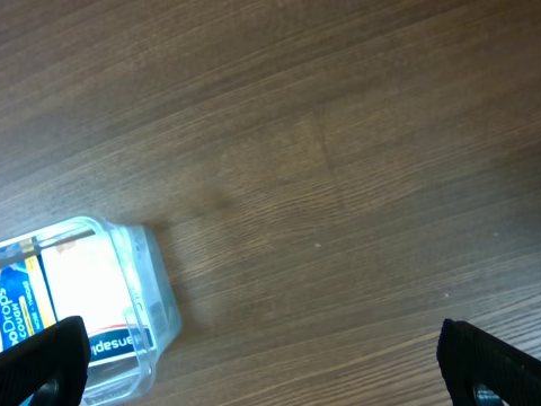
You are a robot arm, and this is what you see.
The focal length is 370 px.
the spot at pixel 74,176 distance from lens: 35.7 cm.
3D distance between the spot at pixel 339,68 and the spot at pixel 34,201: 32.2 cm.
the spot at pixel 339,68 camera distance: 33.1 cm.
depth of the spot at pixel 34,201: 36.1 cm.
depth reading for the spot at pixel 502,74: 31.6 cm.
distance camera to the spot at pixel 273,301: 33.4 cm.
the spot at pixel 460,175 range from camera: 31.8 cm.
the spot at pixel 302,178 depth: 33.3 cm.
